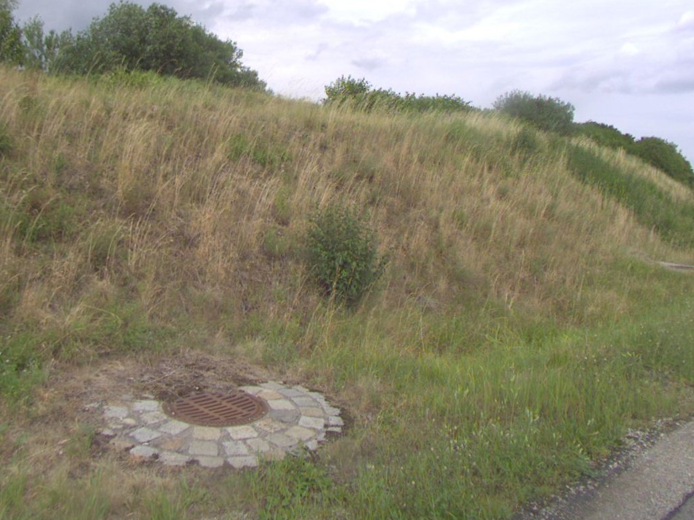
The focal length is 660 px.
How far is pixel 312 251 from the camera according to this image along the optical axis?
8.66 metres

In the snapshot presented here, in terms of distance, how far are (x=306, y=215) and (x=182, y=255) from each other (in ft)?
6.47

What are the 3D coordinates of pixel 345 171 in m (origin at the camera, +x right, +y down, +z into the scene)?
(-0.04, -1.47, 11.56)

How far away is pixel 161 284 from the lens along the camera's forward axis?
642 cm

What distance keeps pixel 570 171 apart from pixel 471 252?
438 inches

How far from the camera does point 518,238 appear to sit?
45.6 feet

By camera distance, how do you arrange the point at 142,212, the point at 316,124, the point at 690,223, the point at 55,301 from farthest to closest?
the point at 690,223, the point at 316,124, the point at 142,212, the point at 55,301

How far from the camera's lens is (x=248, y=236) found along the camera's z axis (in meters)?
8.40

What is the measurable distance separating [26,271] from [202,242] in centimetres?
229

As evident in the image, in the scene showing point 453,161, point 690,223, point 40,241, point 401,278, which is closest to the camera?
point 40,241

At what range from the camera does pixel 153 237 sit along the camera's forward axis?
7355 mm

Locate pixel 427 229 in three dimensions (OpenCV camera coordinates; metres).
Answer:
(1.28, -0.49, 11.21)

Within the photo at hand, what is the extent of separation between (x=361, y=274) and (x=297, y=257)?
3.37 ft

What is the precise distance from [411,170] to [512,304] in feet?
14.7

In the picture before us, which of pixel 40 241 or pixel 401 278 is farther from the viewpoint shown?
pixel 401 278

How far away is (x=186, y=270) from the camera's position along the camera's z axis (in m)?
7.07

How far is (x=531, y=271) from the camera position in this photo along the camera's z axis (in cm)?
1239

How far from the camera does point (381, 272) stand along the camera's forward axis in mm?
8417

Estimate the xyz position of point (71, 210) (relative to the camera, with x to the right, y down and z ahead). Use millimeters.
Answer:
(-2954, -495, 6766)

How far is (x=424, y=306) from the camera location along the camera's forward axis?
336 inches

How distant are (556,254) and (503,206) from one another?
1.90 meters

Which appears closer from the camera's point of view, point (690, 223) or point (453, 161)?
point (453, 161)

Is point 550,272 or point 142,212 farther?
point 550,272
